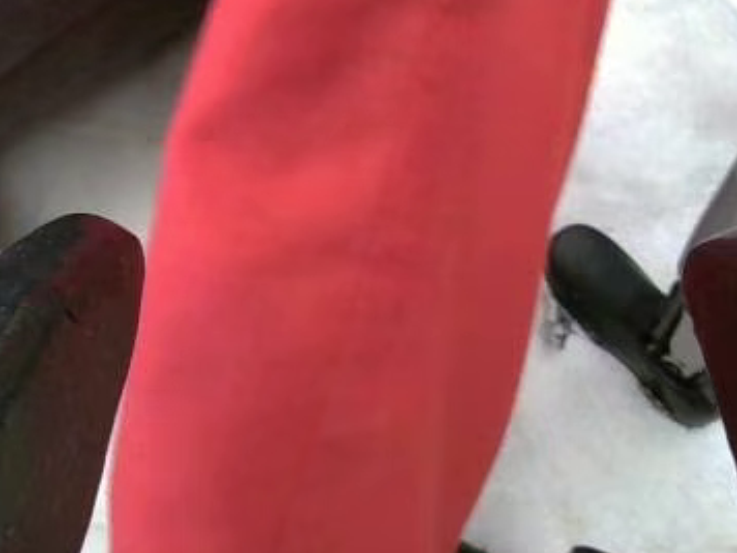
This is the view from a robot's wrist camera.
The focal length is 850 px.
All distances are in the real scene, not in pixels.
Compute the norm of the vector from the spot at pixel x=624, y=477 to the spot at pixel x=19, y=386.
670 mm

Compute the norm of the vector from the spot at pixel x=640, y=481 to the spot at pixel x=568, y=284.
164 mm

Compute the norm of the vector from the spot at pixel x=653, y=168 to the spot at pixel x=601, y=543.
312 mm

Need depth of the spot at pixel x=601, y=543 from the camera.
670 mm

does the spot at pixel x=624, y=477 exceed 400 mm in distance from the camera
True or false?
True

